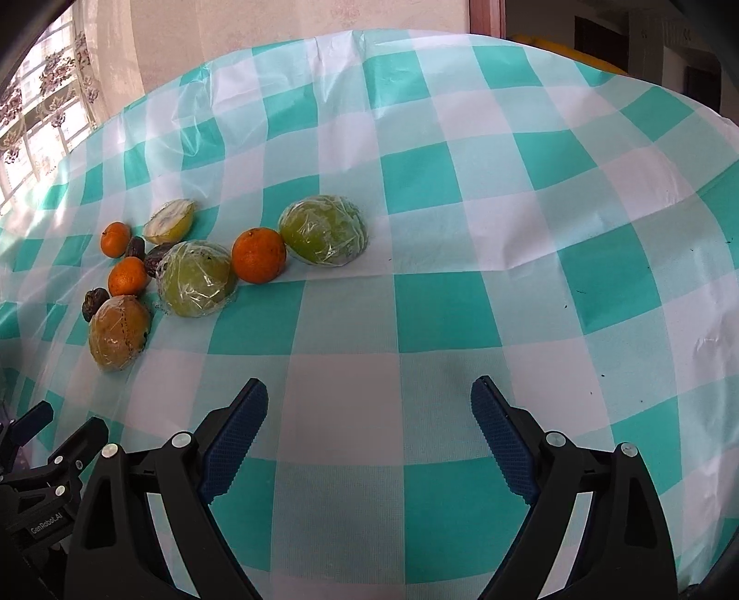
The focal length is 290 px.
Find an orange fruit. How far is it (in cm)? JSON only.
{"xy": [257, 253], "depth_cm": 16.8}
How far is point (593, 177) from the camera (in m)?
0.14
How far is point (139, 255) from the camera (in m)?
0.20
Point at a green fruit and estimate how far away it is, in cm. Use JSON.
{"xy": [324, 230], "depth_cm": 16.9}
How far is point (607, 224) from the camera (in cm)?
12.5
